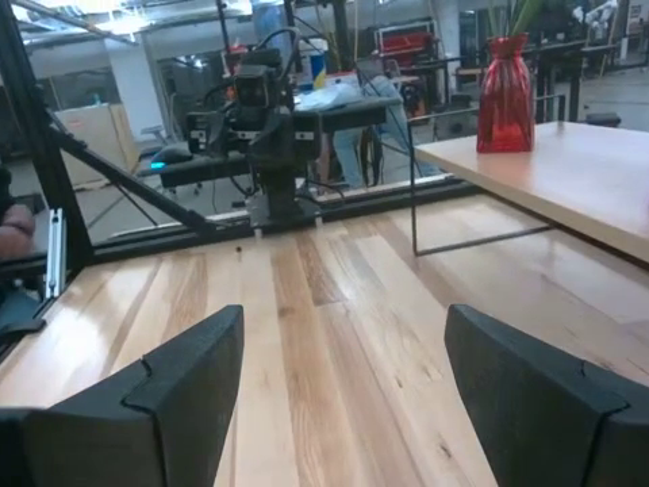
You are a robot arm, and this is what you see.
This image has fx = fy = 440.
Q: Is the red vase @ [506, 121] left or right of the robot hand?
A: Pretty sure it's right.
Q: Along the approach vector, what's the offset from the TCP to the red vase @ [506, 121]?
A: 37 cm.
